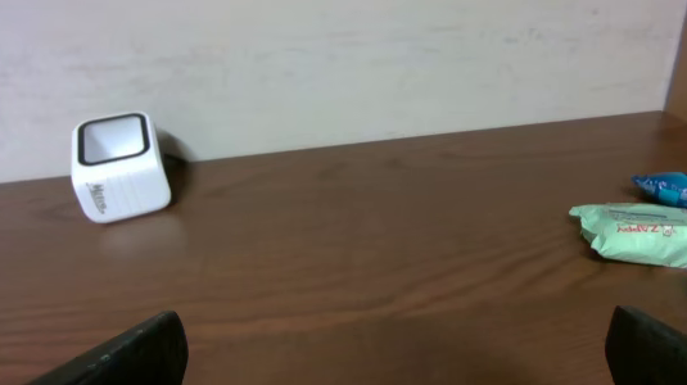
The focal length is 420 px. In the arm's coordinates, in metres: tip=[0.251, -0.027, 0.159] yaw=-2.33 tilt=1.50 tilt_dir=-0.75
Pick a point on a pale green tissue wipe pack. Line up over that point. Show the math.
Pale green tissue wipe pack: pixel (641, 234)
Where the gripper would land: below the image
Offset right in the image ≈ 0.201 m
Offset up in the image ≈ 0.231 m
Image right, in the arm's axes = (cos(yaw), sin(yaw)) = (cos(-2.33), sin(-2.33)) = (-0.688, -0.725)
Image up, in the arm's axes = (-sin(yaw), cos(yaw)) = (0.725, -0.688)
Move = offset right × image right + offset up × image up = 0.201 × (-0.688, -0.725) + 0.231 × (0.725, -0.688) = (0.029, -0.305) m
Goal = tip + move = (0.251, -0.027) + (0.029, -0.305) = (0.280, -0.332) m
Distance to move = √(0.029² + (-0.305)²) = 0.306 m
Lined up to begin with (within 0.02 m)? 0.306 ≥ 0.02, so no
